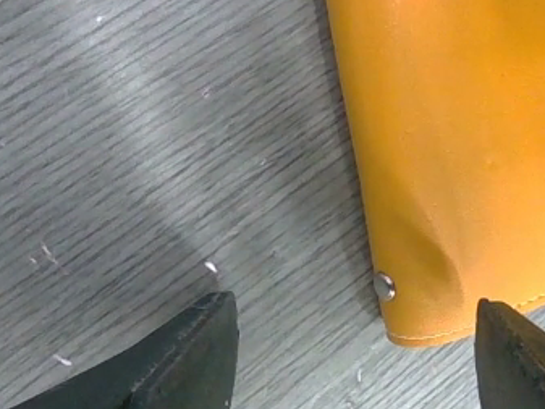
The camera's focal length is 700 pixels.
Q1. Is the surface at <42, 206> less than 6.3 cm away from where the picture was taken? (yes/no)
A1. no

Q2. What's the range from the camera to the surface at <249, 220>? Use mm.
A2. 152 mm

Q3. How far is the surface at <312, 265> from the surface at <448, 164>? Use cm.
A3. 3.9 cm

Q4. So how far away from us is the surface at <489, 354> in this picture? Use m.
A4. 0.127 m

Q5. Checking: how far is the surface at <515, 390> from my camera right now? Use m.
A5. 0.106 m

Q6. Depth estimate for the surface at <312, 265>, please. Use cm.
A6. 16.0 cm

